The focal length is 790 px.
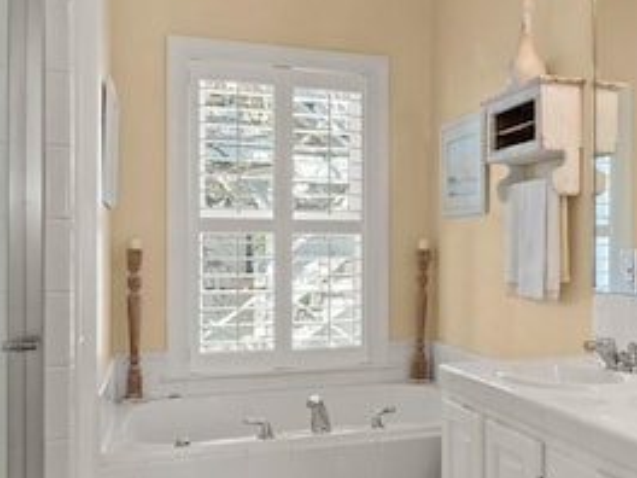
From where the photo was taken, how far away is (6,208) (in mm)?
1753

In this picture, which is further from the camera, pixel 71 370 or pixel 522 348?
pixel 522 348

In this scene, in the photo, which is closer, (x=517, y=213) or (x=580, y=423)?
(x=580, y=423)

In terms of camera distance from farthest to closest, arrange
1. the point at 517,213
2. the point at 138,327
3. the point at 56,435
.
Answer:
the point at 138,327 → the point at 517,213 → the point at 56,435

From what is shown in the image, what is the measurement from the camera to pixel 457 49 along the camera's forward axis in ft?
12.3

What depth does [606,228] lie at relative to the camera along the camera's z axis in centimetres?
237

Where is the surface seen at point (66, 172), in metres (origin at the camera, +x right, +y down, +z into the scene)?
(-0.53, -0.14, 1.88)

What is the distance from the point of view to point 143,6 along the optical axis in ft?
12.5

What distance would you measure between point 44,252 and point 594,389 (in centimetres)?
128

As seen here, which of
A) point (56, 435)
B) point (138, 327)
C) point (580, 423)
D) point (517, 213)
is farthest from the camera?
point (138, 327)

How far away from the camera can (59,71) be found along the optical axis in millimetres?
1881

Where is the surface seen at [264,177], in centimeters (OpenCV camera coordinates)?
(-24, -29, 393)

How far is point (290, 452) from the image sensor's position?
9.37ft

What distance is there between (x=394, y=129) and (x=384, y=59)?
353 millimetres

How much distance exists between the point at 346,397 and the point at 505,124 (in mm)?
1618

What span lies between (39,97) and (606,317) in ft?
5.40

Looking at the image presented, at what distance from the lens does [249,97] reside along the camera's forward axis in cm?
392

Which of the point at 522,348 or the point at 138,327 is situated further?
the point at 138,327

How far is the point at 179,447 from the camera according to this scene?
9.43 feet

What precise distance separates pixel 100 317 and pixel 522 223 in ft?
5.09

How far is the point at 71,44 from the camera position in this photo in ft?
6.22

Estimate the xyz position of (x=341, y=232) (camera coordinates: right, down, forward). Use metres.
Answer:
(0.13, -0.03, 4.00)

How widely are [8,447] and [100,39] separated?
1.66 metres
